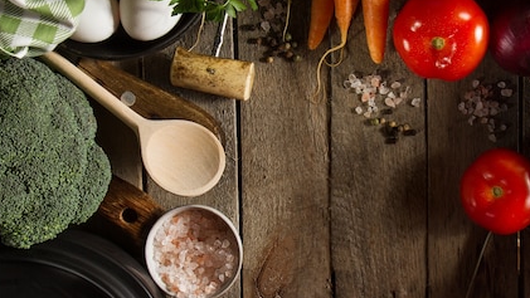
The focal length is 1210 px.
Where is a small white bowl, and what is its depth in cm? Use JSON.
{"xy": [194, 253], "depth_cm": 93.3}
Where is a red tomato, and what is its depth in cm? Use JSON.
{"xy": [441, 34], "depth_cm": 87.9}
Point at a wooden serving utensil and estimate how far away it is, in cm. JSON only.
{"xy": [159, 138], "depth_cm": 90.8}
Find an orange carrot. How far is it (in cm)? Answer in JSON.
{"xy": [320, 11], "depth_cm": 93.2}
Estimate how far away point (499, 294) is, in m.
0.959
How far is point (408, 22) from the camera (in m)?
0.896
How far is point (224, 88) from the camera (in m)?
0.920
